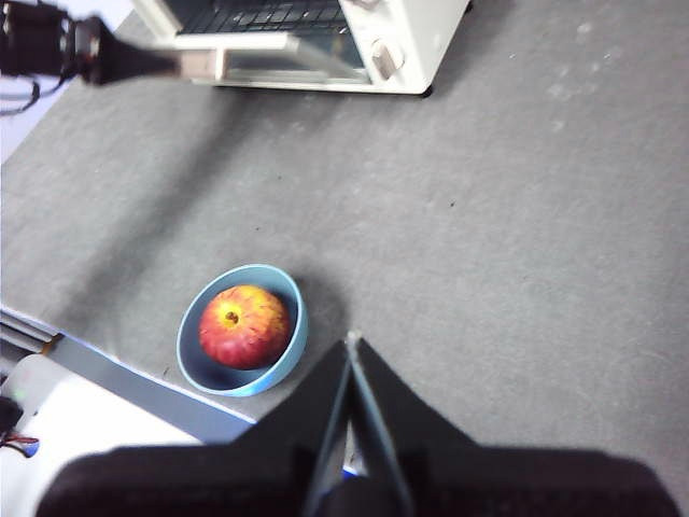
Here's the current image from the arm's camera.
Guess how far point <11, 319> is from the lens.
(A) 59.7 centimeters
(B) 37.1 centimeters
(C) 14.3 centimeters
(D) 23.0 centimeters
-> (A)
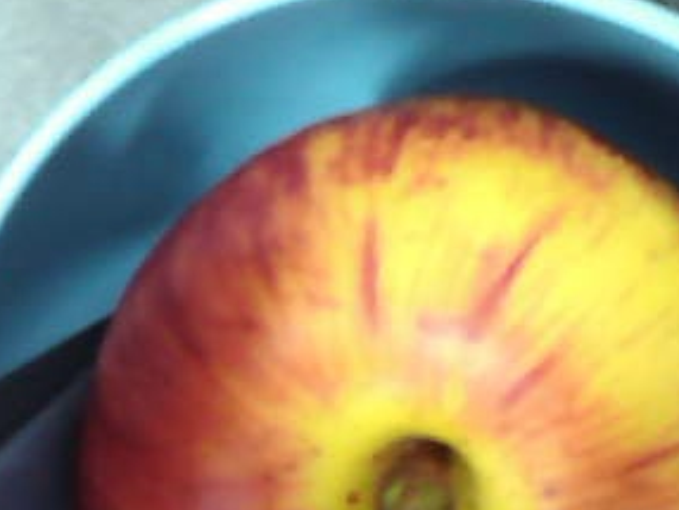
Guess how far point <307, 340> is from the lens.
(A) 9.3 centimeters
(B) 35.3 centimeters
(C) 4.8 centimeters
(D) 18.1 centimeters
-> (A)
